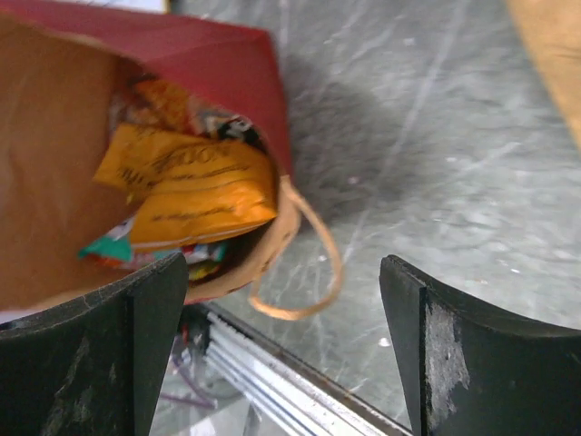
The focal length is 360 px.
How far away from the viewer does the spot at pixel (309, 277) sit?
Answer: 16.2 inches
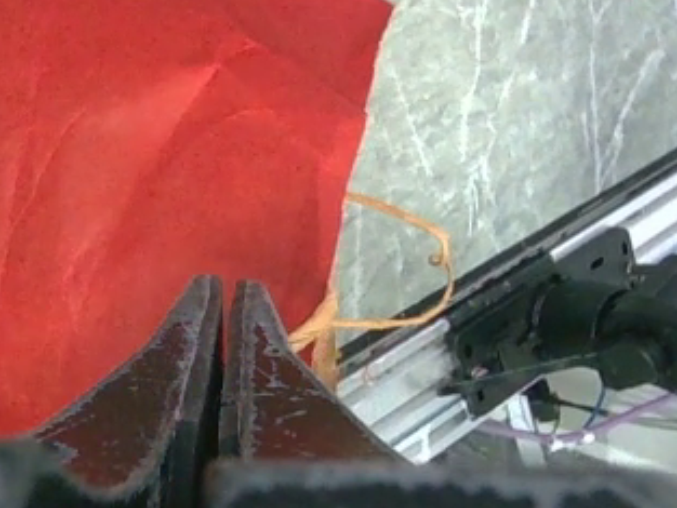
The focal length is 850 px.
How far away from the viewer does the spot at pixel (204, 351) sit?
Answer: 4.2 inches
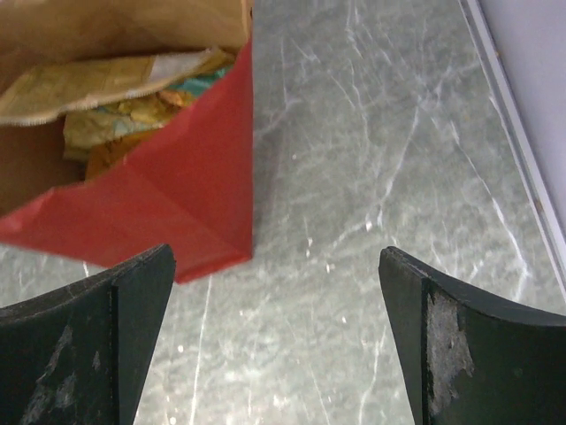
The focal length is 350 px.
How far away from the viewer does the spot at pixel (297, 365) sit?
Answer: 17.4 inches
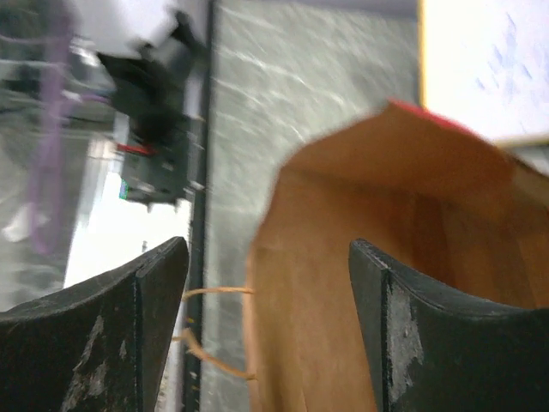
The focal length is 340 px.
How far away from the viewer does the spot at pixel (147, 348) sit?
Answer: 4.1 inches
